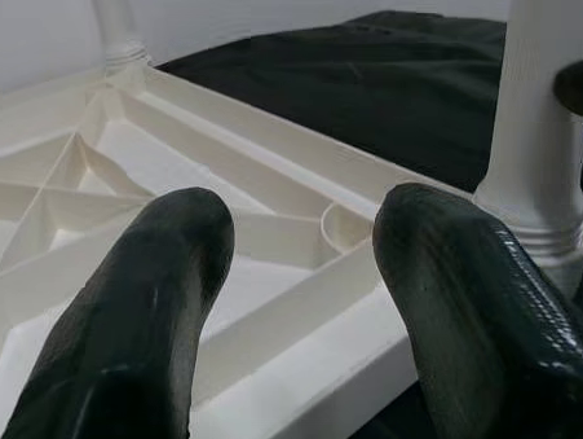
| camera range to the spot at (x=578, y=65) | 204 mm |
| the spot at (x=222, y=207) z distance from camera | 100 mm |
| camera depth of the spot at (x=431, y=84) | 490 mm |
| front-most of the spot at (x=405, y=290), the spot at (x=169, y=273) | the spot at (x=169, y=273) |
